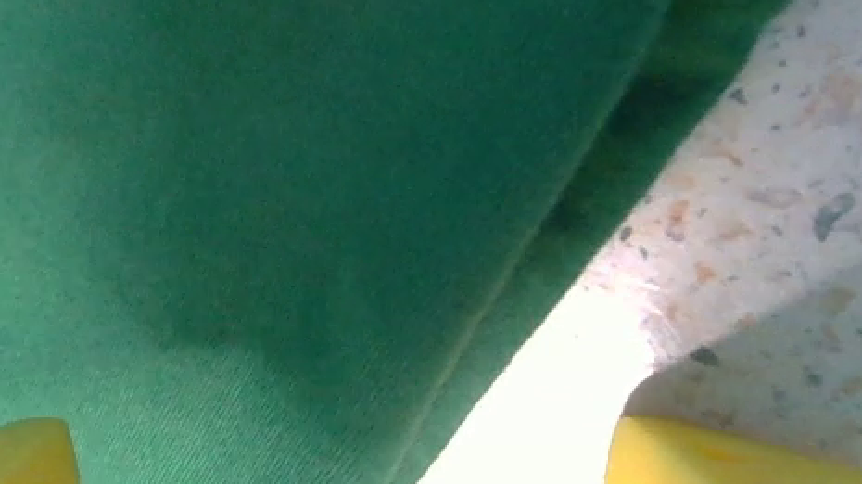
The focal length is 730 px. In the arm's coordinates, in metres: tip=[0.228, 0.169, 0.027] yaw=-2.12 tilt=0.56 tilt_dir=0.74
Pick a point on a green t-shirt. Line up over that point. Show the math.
Green t-shirt: at (197, 12)
Where the gripper would land: (351, 442)
Gap right in the image ≈ -0.021 m
Gap up in the image ≈ 0.055 m
Image right, in the arm's axes = (cos(yaw), sin(yaw)) = (cos(-2.12), sin(-2.12)) = (-0.522, -0.853)
Image up, in the arm's axes = (-sin(yaw), cos(yaw)) = (0.853, -0.522)
Move = gap right × image right + gap up × image up = -0.021 × (-0.522, -0.853) + 0.055 × (0.853, -0.522) = (0.058, -0.011) m
Target = tip + move = (0.228, 0.169) + (0.058, -0.011) = (0.286, 0.158) m
Length of the move = √(0.058² + (-0.011)²) = 0.059 m
Lined up before moving (within 0.02 m)? 0.059 ≥ 0.02, so no
